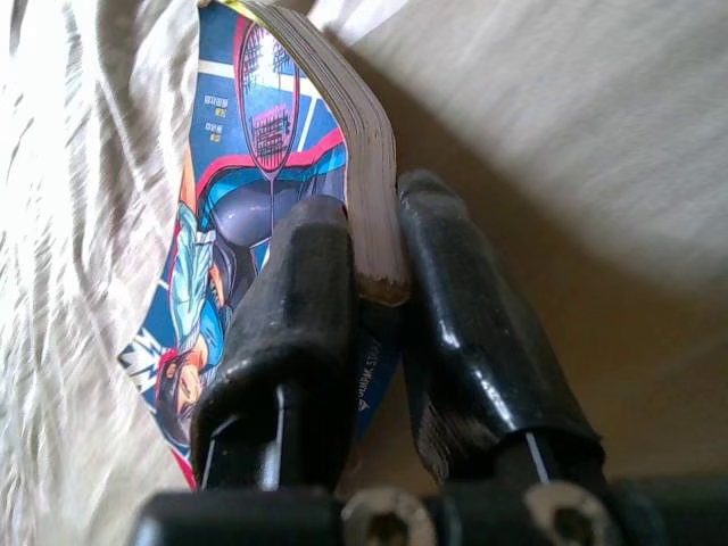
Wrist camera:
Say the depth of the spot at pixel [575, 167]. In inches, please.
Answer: 3.6 inches
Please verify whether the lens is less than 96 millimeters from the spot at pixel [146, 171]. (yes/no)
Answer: No
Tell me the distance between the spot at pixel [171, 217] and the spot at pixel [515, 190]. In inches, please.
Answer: 6.7 inches
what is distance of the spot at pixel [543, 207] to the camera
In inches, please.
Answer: 3.7 inches
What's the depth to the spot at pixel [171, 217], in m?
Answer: 0.217 meters
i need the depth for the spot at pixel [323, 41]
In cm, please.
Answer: 14.0 centimeters
